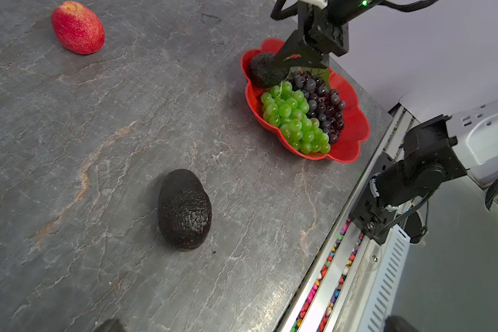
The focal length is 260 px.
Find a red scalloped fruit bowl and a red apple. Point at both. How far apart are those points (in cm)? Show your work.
Red scalloped fruit bowl: at (345, 151), depth: about 44.2 cm
Red apple: at (77, 26), depth: about 32.6 cm
Offset in the image plane: about 40.2 cm
Depth offset = 44.2 - 32.6 = 11.6 cm
Straight-line distance = sqrt(offset in the image plane^2 + depth offset^2) = sqrt(40.2^2 + 11.6^2) = 41.8 cm
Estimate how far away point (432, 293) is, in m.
0.43
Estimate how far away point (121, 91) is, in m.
0.36
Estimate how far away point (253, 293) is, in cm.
31.2
